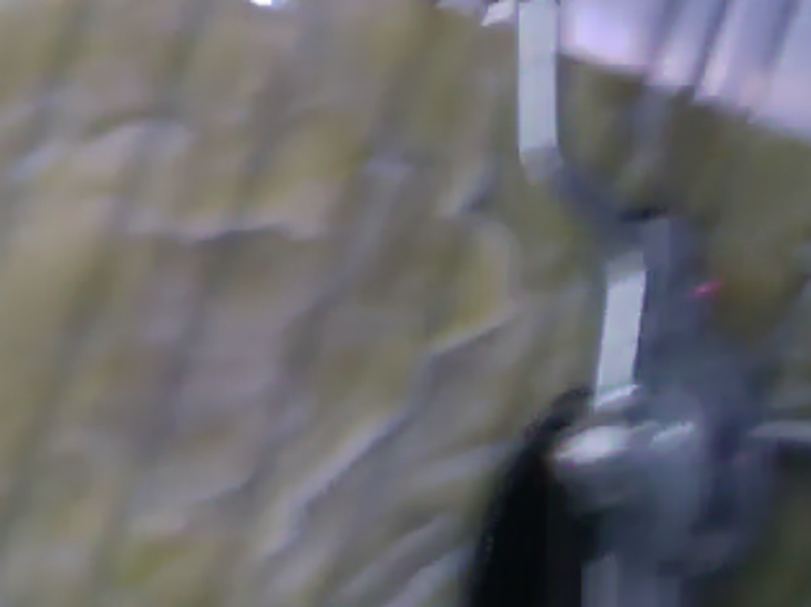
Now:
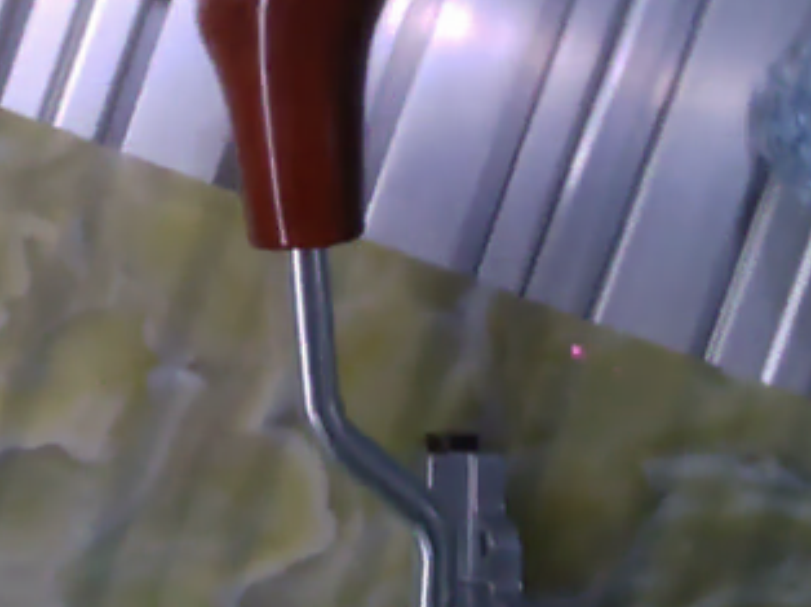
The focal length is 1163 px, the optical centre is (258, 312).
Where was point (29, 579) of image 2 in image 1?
[257, 340]
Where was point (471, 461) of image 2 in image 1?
[664, 224]
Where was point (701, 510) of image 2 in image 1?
out of view
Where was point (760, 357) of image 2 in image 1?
out of view
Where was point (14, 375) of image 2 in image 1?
[246, 164]
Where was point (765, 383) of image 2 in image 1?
out of view
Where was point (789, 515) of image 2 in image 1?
out of view
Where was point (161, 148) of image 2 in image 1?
out of view
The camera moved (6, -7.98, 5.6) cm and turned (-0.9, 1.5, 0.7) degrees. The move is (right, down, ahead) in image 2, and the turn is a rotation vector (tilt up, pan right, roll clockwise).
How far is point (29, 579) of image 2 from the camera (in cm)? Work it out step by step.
In image 1: (257, 340)
Lens distortion: small
Without the rotation = (257, 340) rotated by (0.9, -1.5, -0.7) degrees = (227, 322)
Shift in y = 322 - 579 = -257 px
Pixels from centre = 322 - 312 = 10 px
Depth = (focal length × move down - pixels from centre × move ahead) / shift = (1163 × (-7.98) - 10 × 5.6) / (-257) = (-9280.74 - 56) / (-257) = -9336.74 / (-257) = 36.3 cm
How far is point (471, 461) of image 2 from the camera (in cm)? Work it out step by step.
In image 1: (664, 224)
Lens distortion: small
Without the rotation = (664, 224) rotated by (0.9, -1.5, -0.7) degrees = (629, 202)
Shift in y = 202 - 461 = -259 px
Pixels from centre = 202 - 312 = -110 px
Depth = (focal length × move down - pixels from centre × move ahead) / shift = (1163 × (-7.98) - (-110) × 5.6) / (-259) = (-9280.74 - (-616)) / (-259) = -8664.74 / (-259) = 33.5 cm
